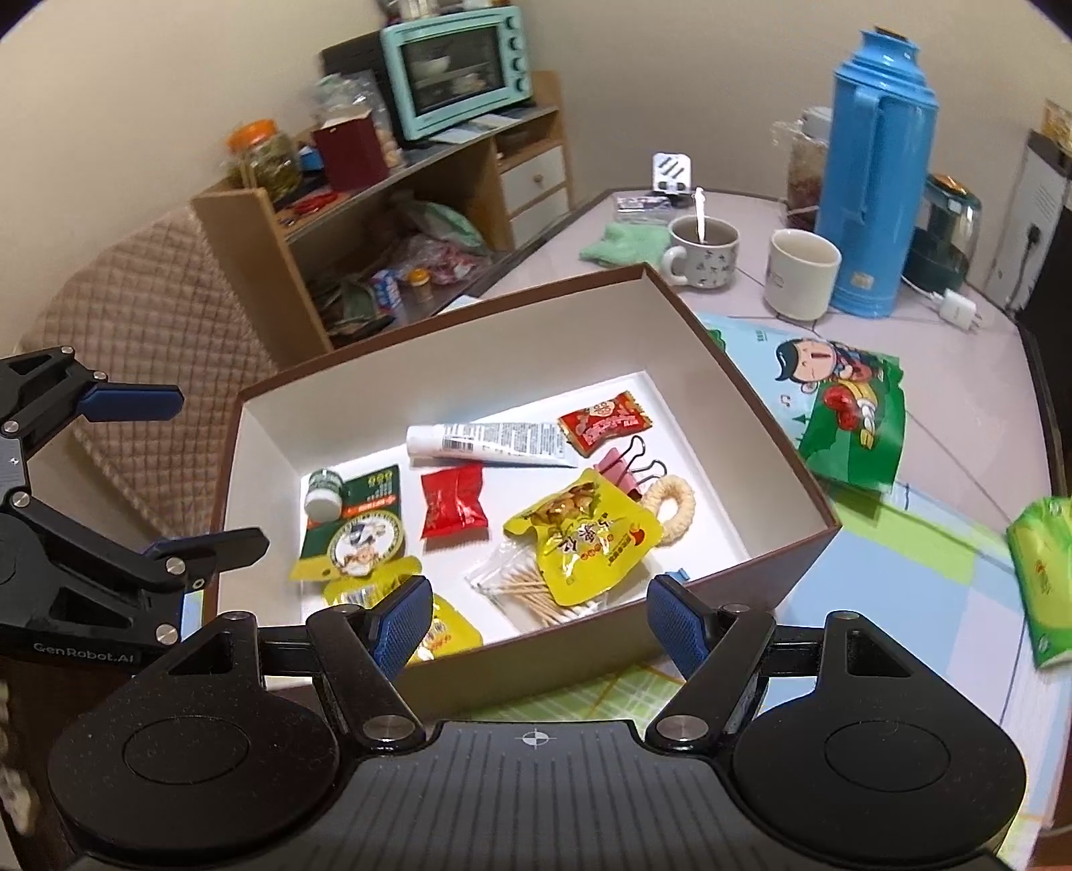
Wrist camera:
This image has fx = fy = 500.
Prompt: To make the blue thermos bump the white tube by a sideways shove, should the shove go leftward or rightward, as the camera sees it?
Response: Leftward.

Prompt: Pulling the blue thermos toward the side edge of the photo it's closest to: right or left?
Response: Right.

